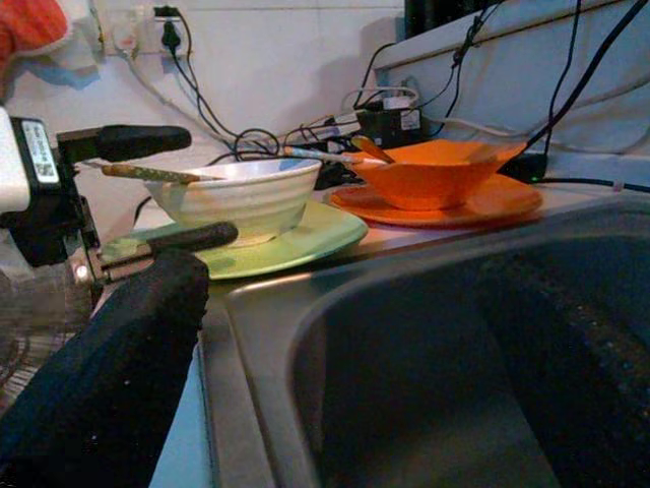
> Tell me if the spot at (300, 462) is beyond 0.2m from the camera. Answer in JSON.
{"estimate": false}
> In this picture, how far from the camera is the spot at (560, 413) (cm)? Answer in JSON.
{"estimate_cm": 7.2}
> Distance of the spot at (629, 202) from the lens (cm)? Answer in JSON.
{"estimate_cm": 39.0}
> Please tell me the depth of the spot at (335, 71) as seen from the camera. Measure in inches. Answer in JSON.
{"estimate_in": 35.1}
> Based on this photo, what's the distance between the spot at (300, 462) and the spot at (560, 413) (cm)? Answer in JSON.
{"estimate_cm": 10.0}
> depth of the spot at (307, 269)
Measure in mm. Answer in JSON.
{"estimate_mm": 298}
